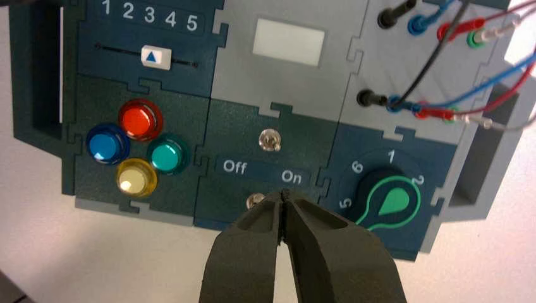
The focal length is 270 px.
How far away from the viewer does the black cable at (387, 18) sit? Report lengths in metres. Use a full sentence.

Along the camera's viewing axis, the black cable at (387, 18) is 0.19 metres out.

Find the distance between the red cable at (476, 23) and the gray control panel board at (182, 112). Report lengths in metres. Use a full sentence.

A straight line from the red cable at (476, 23) to the gray control panel board at (182, 112) would be 0.21 metres long.

